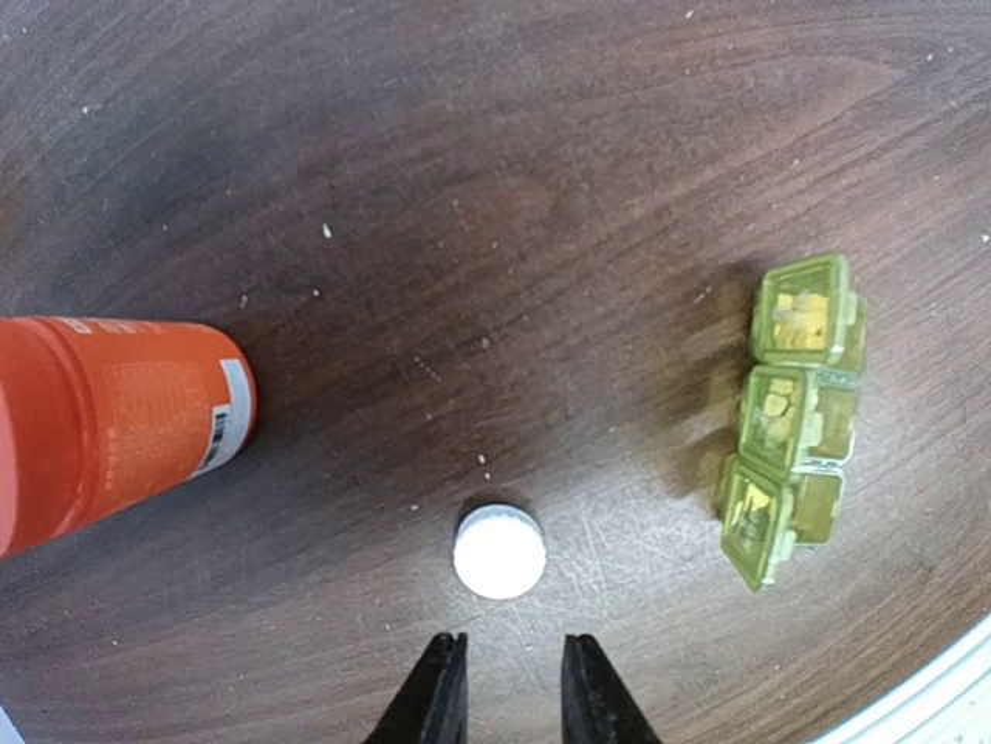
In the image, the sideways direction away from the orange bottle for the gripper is right.
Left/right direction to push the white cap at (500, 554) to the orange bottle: left.
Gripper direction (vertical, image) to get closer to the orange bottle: up.
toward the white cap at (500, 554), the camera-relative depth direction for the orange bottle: farther
